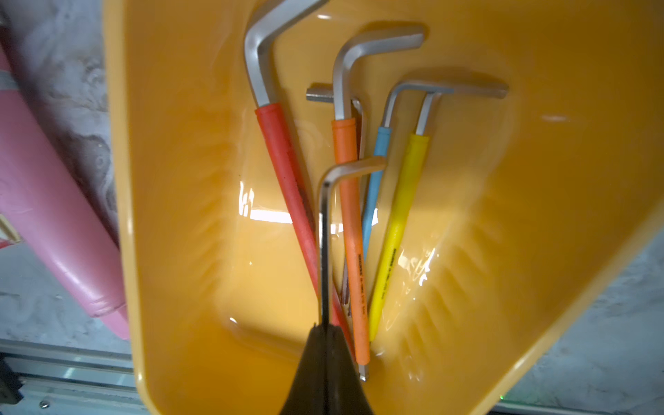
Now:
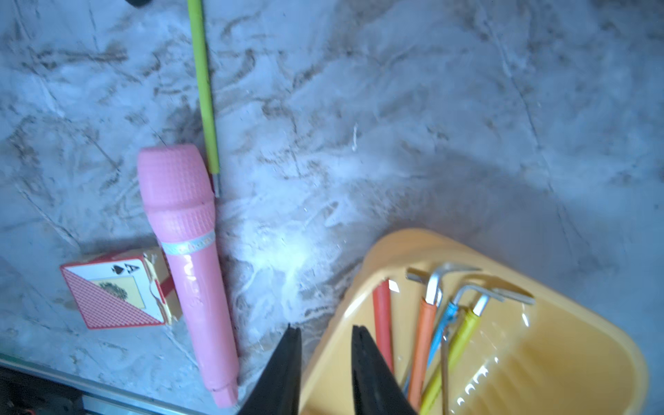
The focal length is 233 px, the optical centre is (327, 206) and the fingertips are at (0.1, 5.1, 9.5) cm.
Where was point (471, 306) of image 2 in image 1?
[413, 124]
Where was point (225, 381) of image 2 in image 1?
[110, 299]
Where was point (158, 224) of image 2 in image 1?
out of view
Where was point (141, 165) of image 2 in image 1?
out of view
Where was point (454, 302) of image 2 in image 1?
[386, 121]
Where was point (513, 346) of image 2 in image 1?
[485, 179]
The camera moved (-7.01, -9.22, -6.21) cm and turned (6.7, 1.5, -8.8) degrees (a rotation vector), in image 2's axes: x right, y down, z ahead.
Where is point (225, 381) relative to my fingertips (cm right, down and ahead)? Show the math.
Match in image 1: (110, 299)
Lens distortion: small
Without the rotation = (110, 299) rotated by (-6.7, -1.5, 8.8) degrees = (73, 297)
Parallax in x = 73 − 225 = -152 px
Pixels from centre = 73 − 327 = -254 px
Depth = (focal length × move right − pixels from centre × move ahead) ÷ parallax = (233 × (-7.01) − (-254) × (-6.21)) ÷ (-152) = (-1633.33 − 1577.34) ÷ (-152) = -3210.67 ÷ (-152) = 21.1 cm
Right of the camera ≈ -9.2 cm
Down from the camera ≈ 14.8 cm
From the fingertips = (right, down, depth) − fingertips = (-9.2, 14.8, 21.1) − (0.1, 5.1, 9.5) = (-9.3, 9.7, 11.6) cm
If I closed now, would that point be between the fingertips? no
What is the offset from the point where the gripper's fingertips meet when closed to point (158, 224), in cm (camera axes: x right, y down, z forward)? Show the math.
Match in image 1: out of view, so can't triangulate
Depth by eye ≈ 15.7 cm
Right of the camera = (x − centre x) × depth ÷ focal length = (158 − 327) × 15.7 ÷ 233 = -11.4 cm
Down from the camera = (y − centre y) × depth ÷ focal length = (224 − 206) × 15.7 ÷ 233 = 1.2 cm
From the fingertips = (right, down, depth) − fingertips = (-11.4, 1.2, 15.7) − (0.1, 5.1, 9.5) = (-11.5, -3.9, 6.2) cm
If I closed now, would that point be between the fingertips? no
